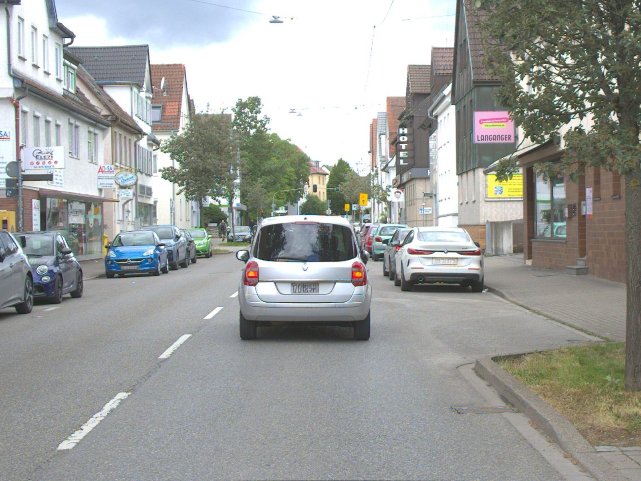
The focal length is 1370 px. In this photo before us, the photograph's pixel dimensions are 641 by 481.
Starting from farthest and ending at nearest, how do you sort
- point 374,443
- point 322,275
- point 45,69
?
point 45,69, point 322,275, point 374,443

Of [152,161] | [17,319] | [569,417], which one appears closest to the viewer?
[569,417]

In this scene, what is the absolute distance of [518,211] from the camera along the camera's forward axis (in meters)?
54.5

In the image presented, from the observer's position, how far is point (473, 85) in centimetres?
5939

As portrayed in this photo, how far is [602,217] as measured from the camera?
3190 centimetres

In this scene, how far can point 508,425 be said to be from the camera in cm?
1058

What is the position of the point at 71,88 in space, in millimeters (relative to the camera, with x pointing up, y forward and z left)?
(5566, 50604, 9185)

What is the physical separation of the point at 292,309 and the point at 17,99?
1125 inches

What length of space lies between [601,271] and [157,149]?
151 ft

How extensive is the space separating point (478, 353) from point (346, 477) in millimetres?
8022

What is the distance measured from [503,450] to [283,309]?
23.9 feet

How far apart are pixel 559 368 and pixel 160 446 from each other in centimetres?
592

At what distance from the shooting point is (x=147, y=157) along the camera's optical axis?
232 ft

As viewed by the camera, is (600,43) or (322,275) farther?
(322,275)

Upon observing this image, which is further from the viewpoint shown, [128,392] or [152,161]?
[152,161]

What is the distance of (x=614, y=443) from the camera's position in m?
9.60

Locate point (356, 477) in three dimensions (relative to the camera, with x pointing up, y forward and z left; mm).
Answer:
(-1433, 8352, -219)

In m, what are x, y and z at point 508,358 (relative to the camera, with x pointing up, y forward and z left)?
(-1.33, 15.63, -2.14)

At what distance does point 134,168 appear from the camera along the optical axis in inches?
2496

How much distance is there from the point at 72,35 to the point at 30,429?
136 feet

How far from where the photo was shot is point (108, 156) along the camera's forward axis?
192 ft

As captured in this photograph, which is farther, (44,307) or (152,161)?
(152,161)

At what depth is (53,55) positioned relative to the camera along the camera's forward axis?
47.3m
